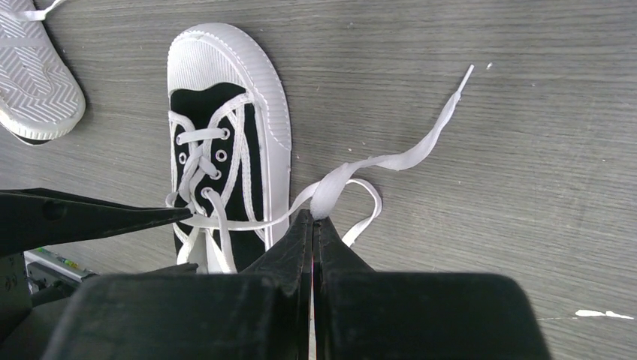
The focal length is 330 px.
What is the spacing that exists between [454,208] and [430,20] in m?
0.122

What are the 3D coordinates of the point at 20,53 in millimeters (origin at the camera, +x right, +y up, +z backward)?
(-307, 131, -330)

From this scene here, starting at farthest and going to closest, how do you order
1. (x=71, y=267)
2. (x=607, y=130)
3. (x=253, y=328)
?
(x=71, y=267)
(x=607, y=130)
(x=253, y=328)

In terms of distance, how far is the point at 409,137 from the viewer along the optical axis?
22.1 cm

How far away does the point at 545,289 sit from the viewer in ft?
0.674

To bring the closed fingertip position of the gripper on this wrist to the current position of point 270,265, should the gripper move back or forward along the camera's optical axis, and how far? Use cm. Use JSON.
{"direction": "back", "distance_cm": 6.6}

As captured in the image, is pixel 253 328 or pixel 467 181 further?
pixel 467 181

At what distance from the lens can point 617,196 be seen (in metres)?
0.179

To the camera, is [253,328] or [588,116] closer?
[253,328]

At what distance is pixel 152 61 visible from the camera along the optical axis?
0.308 meters

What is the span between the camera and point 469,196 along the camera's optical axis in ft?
0.699

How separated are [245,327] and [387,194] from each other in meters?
0.213

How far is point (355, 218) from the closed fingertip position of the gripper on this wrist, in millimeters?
108

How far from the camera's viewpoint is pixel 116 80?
33.6cm

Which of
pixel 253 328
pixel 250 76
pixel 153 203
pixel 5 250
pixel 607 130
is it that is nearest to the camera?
pixel 253 328

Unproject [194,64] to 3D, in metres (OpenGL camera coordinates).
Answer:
(-0.092, 0.086, -0.236)

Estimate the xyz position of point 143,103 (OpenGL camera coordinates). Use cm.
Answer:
(-17.9, 7.8, -32.6)

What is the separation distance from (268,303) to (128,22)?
0.367m

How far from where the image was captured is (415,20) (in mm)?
204

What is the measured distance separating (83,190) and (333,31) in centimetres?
37.9

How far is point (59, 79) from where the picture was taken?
344 mm

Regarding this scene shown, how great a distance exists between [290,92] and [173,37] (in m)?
0.131

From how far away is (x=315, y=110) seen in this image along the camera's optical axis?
24.6 cm

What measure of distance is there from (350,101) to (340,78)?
0.018 m

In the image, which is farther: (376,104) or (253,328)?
(376,104)

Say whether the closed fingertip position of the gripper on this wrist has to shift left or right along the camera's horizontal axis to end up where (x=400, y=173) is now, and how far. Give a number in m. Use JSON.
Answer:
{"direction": "right", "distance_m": 0.060}

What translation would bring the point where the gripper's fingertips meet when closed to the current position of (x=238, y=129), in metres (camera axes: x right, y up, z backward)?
(-0.054, 0.053, -0.078)
